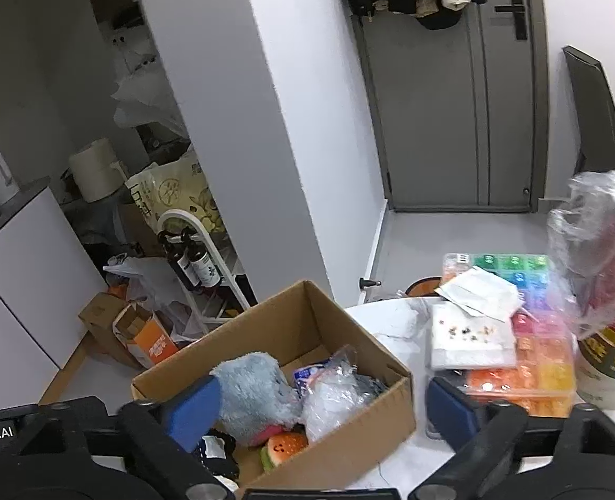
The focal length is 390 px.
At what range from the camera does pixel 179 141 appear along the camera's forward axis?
6.386ft

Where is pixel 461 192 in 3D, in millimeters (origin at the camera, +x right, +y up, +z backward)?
(732, 289, -1764)

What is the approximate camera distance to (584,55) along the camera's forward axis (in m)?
0.998

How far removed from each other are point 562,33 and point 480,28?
0.353 m

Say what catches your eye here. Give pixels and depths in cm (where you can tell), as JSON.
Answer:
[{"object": "colourful compartment organizer", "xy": [529, 361], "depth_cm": 28.5}, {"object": "open cardboard box", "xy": [359, 426], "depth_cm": 25.3}, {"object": "watermelon-slice soft toy", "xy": [284, 448]}, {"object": "crinkled clear plastic bag", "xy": [332, 403]}, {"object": "grey-blue plush", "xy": [254, 392], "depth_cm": 30.0}]

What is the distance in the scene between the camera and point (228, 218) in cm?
101.1

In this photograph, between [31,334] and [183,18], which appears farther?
[31,334]

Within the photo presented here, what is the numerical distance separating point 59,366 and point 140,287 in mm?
557

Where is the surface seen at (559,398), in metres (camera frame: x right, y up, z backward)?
(0.210, -0.119, -0.258)

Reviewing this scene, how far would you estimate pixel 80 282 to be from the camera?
1570 mm

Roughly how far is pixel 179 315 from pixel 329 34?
109.5cm

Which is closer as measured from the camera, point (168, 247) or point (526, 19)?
point (168, 247)

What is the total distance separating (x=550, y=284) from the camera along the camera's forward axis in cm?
28.2

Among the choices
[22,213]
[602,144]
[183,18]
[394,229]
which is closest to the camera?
[183,18]

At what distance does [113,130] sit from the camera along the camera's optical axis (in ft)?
5.969

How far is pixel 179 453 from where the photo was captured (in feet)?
0.216

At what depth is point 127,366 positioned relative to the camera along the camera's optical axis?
147.1cm

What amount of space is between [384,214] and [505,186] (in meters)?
0.602
